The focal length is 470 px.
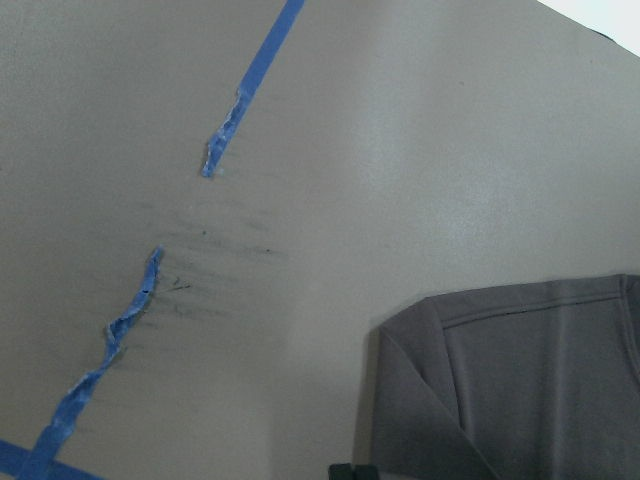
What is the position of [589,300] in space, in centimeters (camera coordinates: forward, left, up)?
(27.5, -15.9, -3.4)

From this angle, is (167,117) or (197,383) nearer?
(197,383)

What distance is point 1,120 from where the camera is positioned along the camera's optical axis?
0.221 m

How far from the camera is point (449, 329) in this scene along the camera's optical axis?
0.802ft

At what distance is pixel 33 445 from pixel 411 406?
0.162 m

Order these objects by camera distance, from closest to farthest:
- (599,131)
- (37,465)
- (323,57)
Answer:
(37,465)
(323,57)
(599,131)

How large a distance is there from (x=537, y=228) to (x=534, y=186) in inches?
1.15

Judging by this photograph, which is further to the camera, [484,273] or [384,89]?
[384,89]

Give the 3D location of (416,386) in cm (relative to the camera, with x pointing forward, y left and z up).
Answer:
(22.9, -4.7, -7.1)

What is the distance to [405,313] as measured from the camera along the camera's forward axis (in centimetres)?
24.1

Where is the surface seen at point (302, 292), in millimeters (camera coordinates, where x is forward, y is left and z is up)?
(231, 9, -25)

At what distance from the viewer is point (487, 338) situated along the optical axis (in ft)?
0.816

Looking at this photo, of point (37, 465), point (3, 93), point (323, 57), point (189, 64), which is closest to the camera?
point (37, 465)

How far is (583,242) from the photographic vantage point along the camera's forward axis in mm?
290

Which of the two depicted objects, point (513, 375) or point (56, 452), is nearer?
point (56, 452)

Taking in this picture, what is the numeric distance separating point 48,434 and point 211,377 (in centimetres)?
6.6

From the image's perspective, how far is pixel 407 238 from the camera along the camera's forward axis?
25.7 centimetres

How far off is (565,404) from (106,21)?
12.74 inches

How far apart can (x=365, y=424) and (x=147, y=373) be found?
101 mm

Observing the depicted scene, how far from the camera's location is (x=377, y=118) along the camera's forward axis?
0.919ft

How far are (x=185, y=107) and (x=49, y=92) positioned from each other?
0.066 metres

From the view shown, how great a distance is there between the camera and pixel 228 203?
0.237m

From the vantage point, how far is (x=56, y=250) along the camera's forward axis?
20.8cm
